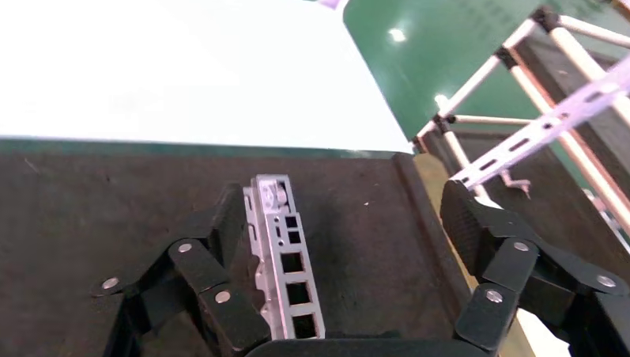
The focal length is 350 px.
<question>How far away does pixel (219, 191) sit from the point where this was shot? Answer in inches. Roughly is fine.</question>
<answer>Its depth is about 10 inches.</answer>
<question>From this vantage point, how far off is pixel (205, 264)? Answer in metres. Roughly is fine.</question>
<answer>Looks like 0.10 metres.</answer>
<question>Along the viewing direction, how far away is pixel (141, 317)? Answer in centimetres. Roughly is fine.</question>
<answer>That's 10 centimetres.</answer>
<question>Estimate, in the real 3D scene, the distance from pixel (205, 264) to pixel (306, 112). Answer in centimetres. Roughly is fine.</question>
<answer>It's about 40 centimetres.</answer>
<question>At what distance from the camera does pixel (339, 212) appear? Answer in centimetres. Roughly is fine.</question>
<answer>Estimated at 29 centimetres.</answer>
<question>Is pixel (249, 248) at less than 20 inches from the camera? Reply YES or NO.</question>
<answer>YES</answer>
